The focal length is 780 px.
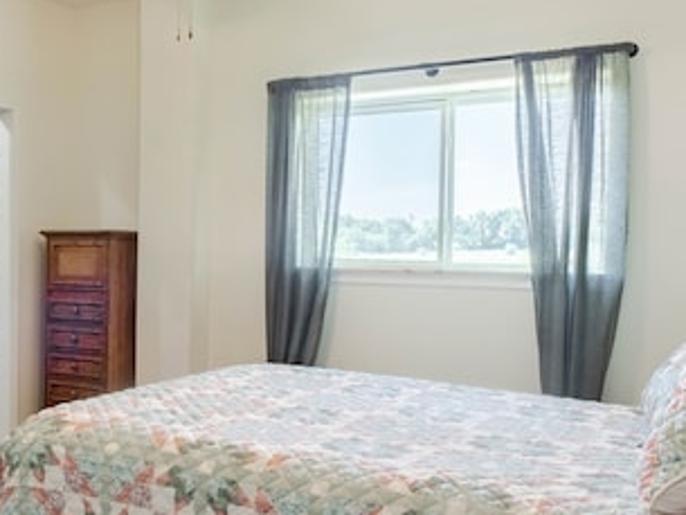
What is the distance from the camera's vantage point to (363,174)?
4189mm

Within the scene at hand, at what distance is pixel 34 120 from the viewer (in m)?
4.39

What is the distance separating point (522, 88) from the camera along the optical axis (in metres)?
3.71

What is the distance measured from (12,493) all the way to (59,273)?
2.31 metres

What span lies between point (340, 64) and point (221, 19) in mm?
800

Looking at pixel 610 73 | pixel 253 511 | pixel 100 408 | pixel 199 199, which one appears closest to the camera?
pixel 253 511

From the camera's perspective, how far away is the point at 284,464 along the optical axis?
1.97m

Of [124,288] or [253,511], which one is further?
[124,288]

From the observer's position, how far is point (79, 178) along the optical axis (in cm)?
468

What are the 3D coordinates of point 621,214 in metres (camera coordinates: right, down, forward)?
(1.15, -0.18, 3.57)

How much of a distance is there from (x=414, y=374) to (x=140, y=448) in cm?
210

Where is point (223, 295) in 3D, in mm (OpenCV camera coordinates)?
(-683, 217, 4379)

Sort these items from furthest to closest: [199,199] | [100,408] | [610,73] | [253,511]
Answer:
[199,199]
[610,73]
[100,408]
[253,511]

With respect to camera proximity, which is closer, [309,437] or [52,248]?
[309,437]

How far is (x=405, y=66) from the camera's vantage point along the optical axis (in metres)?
3.97

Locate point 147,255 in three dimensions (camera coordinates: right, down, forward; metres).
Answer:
(-1.11, -0.01, 4.31)

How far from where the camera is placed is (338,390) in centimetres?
298

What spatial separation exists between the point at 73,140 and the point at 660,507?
3953 millimetres

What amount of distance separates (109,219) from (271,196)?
112 centimetres

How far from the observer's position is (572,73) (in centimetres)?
363

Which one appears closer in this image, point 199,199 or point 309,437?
point 309,437

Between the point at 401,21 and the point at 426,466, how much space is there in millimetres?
2636

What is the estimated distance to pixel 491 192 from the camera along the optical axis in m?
3.93
